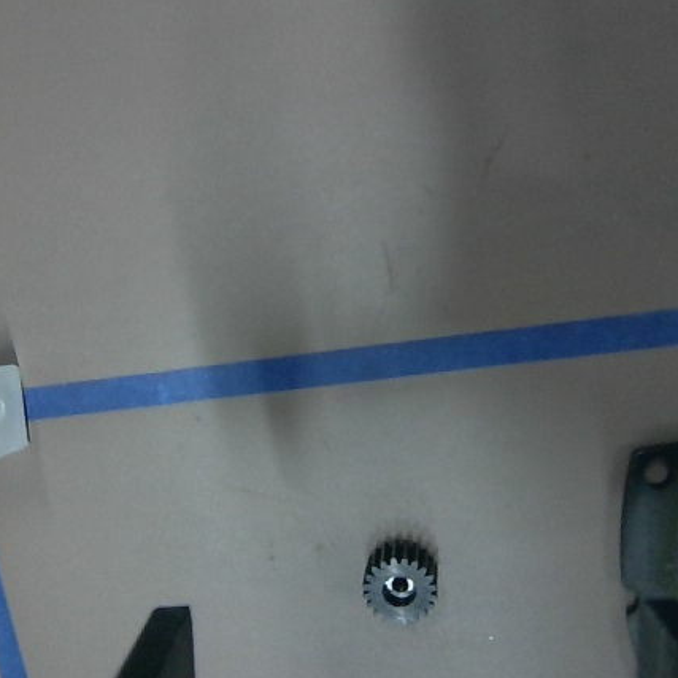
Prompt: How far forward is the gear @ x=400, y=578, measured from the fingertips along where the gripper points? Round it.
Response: 2 inches

